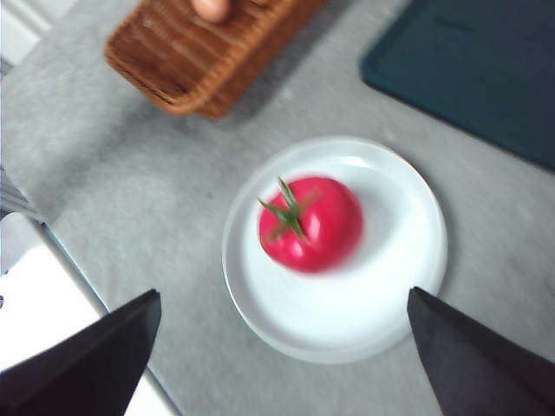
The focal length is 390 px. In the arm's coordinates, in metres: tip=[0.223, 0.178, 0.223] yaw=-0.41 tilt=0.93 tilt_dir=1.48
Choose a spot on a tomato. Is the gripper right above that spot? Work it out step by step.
Tomato: pixel (310, 221)
Spot straight below the gripper: (387, 367)
Gap right in the picture: about -0.031 m
Gap up in the picture: about 0.090 m
Picture right, in the arm's axes = (cos(yaw), sin(yaw)) = (cos(-0.41), sin(-0.41)) = (0.917, -0.399)
Picture up, in the arm's axes = (-sin(yaw), cos(yaw)) = (0.399, 0.917)
Move = gap right * picture right + gap up * picture up = -0.031 * (0.917, -0.399) + 0.090 * (0.399, 0.917) = (0.007, 0.095) m
Target = tip + move = (0.223, 0.178) + (0.007, 0.095) = (0.230, 0.273) m
Distance to move = sqrt(0.007^2 + 0.095^2) = 0.095 m
Lined up (within 0.02 m)? 0.095 >= 0.02, so no
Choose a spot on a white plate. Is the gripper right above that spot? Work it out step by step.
White plate: pixel (342, 315)
Spot straight below the gripper: (387, 367)
Gap right in the picture: about -0.030 m
Gap up in the picture: about 0.038 m
Picture right, in the arm's axes = (cos(yaw), sin(yaw)) = (cos(-0.41), sin(-0.41)) = (0.917, -0.399)
Picture up, in the arm's axes = (-sin(yaw), cos(yaw)) = (0.399, 0.917)
Move = gap right * picture right + gap up * picture up = -0.030 * (0.917, -0.399) + 0.038 * (0.399, 0.917) = (-0.012, 0.047) m
Target = tip + move = (0.223, 0.178) + (-0.012, 0.047) = (0.211, 0.225) m
Distance to move = sqrt((-0.012)^2 + 0.047^2) = 0.049 m
Lined up (within 0.02 m)? 0.049 >= 0.02, so no
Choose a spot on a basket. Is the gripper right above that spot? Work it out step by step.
Basket: pixel (193, 65)
Spot straight below the gripper: (387, 367)
Gap right in the picture: about -0.189 m
Gap up in the picture: about 0.347 m
Picture right, in the arm's axes = (cos(yaw), sin(yaw)) = (cos(-0.41), sin(-0.41)) = (0.917, -0.399)
Picture up, in the arm's axes = (-sin(yaw), cos(yaw)) = (0.399, 0.917)
Move = gap right * picture right + gap up * picture up = -0.189 * (0.917, -0.399) + 0.347 * (0.399, 0.917) = (-0.035, 0.394) m
Target = tip + move = (0.223, 0.178) + (-0.035, 0.394) = (0.188, 0.572) m
Distance to move = sqrt((-0.035)^2 + 0.394^2) = 0.396 m
Lined up (within 0.02 m)? 0.396 >= 0.02, so no
